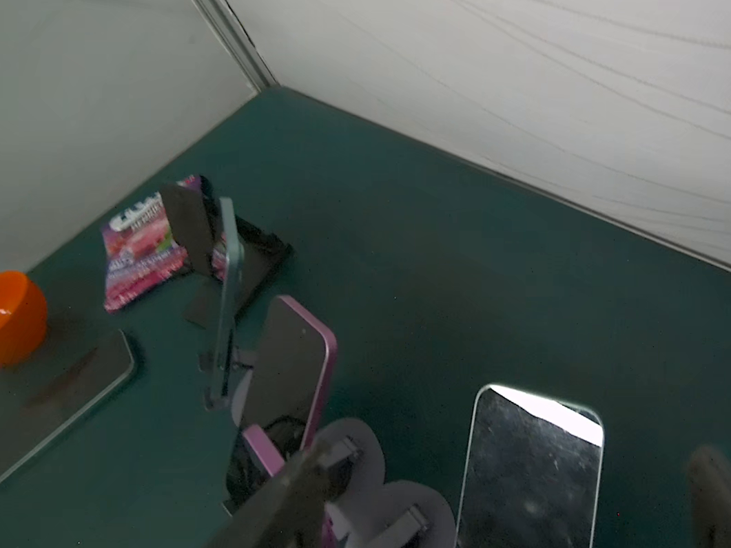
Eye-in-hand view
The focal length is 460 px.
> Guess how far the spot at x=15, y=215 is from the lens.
roughly 31.4 in
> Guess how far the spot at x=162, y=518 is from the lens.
roughly 18.8 in
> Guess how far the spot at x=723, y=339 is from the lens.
roughly 12.7 in
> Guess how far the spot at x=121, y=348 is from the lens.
roughly 24.0 in
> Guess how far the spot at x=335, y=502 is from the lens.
roughly 16.2 in
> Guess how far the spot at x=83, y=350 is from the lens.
roughly 25.6 in
